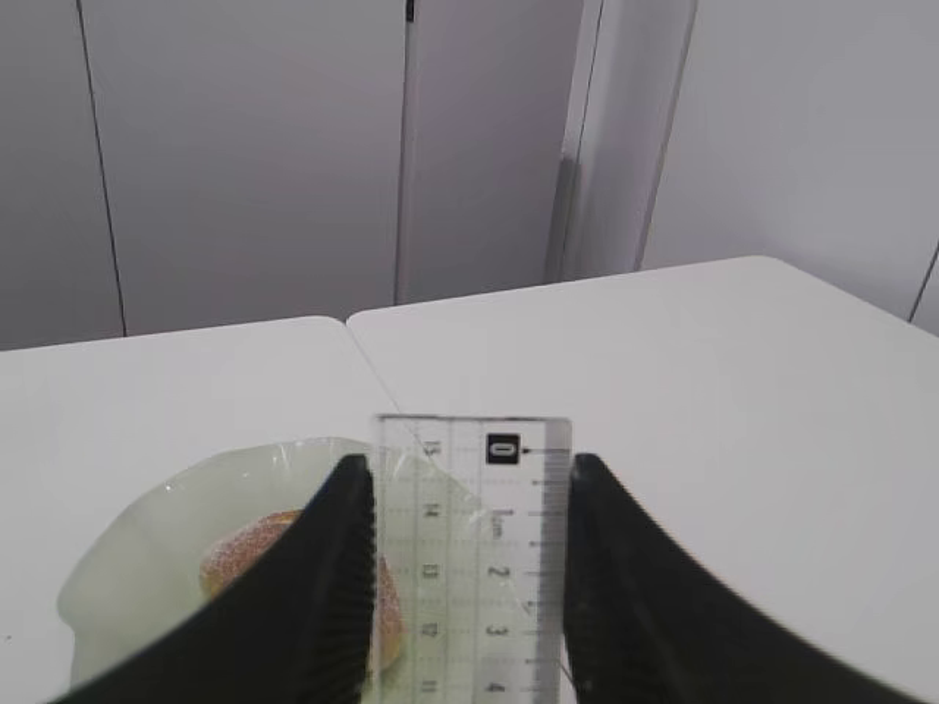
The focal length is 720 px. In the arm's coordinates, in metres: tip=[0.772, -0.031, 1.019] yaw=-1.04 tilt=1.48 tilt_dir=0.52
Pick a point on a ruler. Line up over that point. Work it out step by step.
Ruler: at (470, 556)
Going straight down, the gripper lands: below the image
Error right in the image ≈ 0.000 m
Error up in the image ≈ -0.013 m (as if seen from straight overhead; perspective puts the point's pixel above the landing spot)
Image right, in the arm's axes = (cos(yaw), sin(yaw)) = (cos(-1.04), sin(-1.04)) = (0.506, -0.862)
Image up, in the arm's axes = (-sin(yaw), cos(yaw)) = (0.862, 0.506)
Move = error right × image right + error up × image up = 0.000 × (0.506, -0.862) + (-0.013) × (0.862, 0.506) = (-0.011, -0.007) m
Goal = tip + move = (0.772, -0.031) + (-0.011, -0.007) = (0.761, -0.038) m
Length of the move = √((-0.011)² + (-0.007)²) = 0.013 m
Lined up before the move (within 0.02 m)? 0.013 < 0.02, so yes
